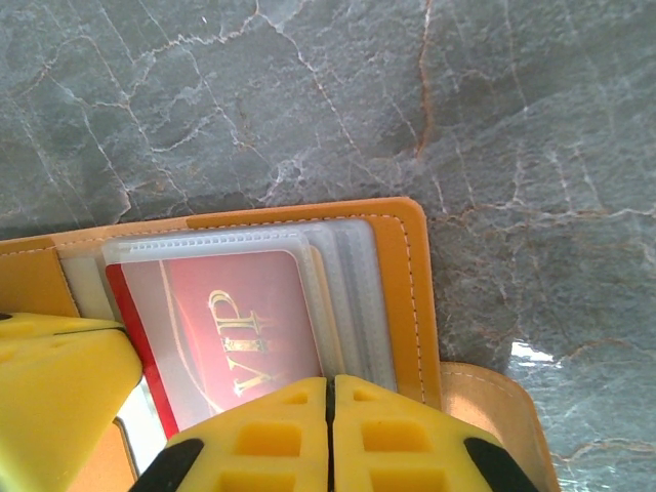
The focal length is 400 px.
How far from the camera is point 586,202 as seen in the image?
0.246ft

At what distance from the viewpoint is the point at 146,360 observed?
0.355 feet

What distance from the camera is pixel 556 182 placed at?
7.5cm

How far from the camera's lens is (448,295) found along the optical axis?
8.9 cm

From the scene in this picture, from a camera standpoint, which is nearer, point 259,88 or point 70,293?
point 259,88

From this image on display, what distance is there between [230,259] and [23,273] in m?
0.071

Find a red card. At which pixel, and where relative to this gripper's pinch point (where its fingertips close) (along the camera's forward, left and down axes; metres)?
[230,329], offset (0.004, 0.025, -0.014)

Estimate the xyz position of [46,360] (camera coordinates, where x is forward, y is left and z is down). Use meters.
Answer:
(0.086, 0.062, 0.026)

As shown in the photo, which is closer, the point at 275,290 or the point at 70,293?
the point at 275,290

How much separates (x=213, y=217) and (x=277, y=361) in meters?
0.038

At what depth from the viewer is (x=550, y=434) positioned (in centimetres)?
9.3

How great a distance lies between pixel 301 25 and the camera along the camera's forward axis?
0.079 metres

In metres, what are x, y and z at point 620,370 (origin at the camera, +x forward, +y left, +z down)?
(0.084, -0.061, 0.027)

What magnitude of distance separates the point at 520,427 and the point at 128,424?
110 mm

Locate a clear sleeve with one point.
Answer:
(342, 297)

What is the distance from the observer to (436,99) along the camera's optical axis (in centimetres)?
7.7

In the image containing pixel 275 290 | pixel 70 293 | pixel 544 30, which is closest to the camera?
pixel 544 30

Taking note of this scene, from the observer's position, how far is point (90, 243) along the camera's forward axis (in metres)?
0.106

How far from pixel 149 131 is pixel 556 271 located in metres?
0.098
